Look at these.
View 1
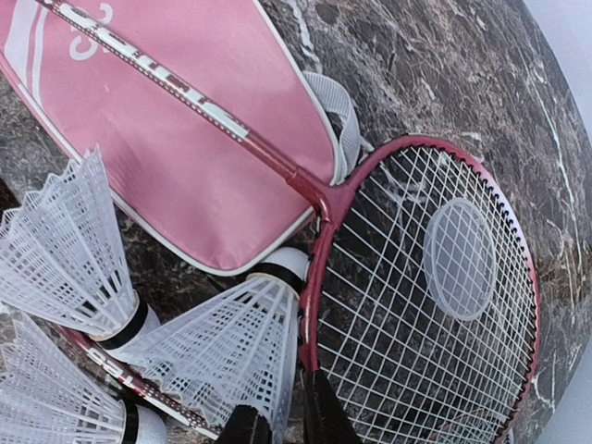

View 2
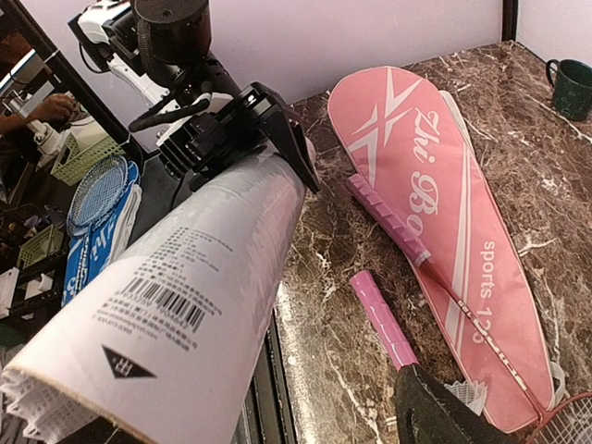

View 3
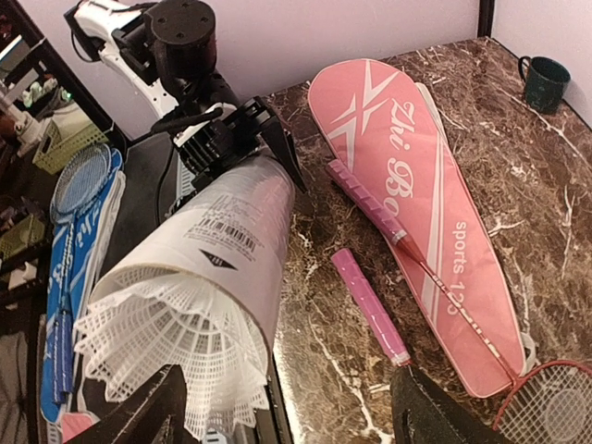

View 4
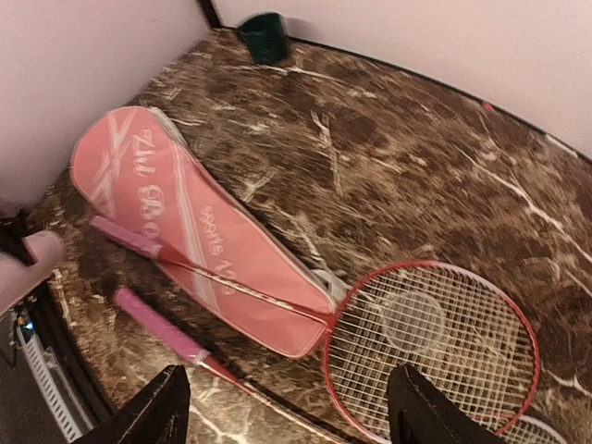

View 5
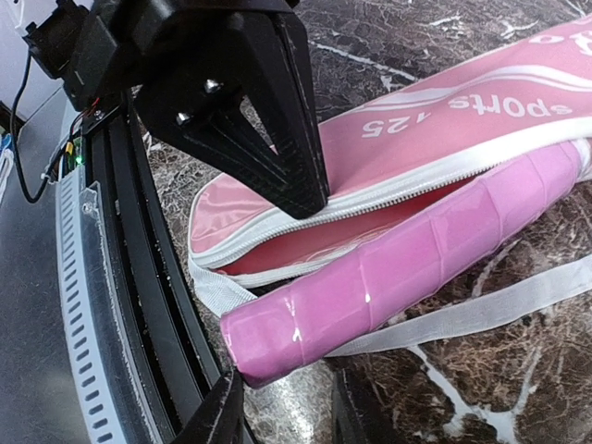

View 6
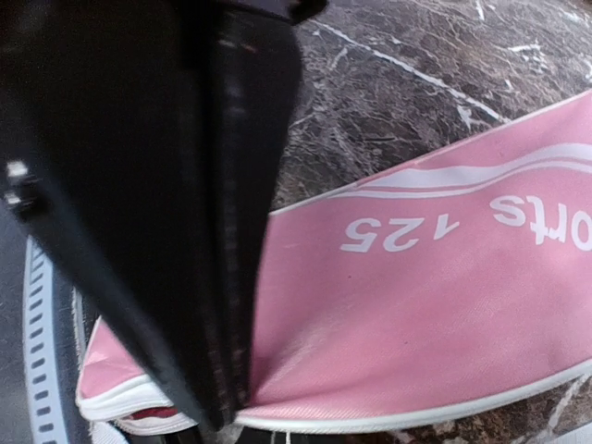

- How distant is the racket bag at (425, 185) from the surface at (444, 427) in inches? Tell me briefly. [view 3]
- Around 17.2 in, point to point.
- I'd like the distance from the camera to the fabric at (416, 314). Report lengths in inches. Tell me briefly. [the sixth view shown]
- Looks like 3.3 in.
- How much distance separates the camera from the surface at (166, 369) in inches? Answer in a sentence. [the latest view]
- Its depth is about 1.9 in.
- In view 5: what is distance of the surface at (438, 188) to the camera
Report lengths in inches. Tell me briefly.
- Maybe 5.0 in.
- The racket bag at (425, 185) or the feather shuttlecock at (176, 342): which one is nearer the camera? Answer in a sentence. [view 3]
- That would be the feather shuttlecock.
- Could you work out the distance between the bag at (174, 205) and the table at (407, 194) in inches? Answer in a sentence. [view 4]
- It's about 13.1 in.
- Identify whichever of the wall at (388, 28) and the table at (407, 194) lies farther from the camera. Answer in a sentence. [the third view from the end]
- That would be the wall.
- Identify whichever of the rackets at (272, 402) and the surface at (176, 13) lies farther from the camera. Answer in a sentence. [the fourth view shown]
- The surface at (176, 13) is more distant.
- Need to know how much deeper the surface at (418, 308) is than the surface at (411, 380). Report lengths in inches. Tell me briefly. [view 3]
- 11.5 in, approximately.
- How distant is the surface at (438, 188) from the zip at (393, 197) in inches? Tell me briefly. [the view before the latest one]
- Straight line: 1.0 in.
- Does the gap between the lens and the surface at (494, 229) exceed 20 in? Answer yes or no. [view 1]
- no
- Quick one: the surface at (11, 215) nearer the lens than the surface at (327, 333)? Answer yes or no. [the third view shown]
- no
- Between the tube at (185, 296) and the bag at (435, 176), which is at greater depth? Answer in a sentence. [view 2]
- The bag is further.
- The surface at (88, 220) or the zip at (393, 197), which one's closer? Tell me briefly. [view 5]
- Closer: the zip at (393, 197)
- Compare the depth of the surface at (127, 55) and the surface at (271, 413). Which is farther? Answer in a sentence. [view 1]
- The surface at (127, 55) is further away.
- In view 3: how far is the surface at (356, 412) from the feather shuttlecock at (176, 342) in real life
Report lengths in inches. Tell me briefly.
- Somewhere around 12.5 in.
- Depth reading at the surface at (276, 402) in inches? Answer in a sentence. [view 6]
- Its depth is about 2.7 in.
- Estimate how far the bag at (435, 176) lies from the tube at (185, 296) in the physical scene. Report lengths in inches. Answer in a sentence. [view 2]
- That's roughly 17.7 in.
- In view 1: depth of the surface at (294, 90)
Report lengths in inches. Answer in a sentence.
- It's roughly 4.9 in from the lens.
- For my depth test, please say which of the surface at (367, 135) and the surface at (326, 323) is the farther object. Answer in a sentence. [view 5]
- The farther one is the surface at (367, 135).
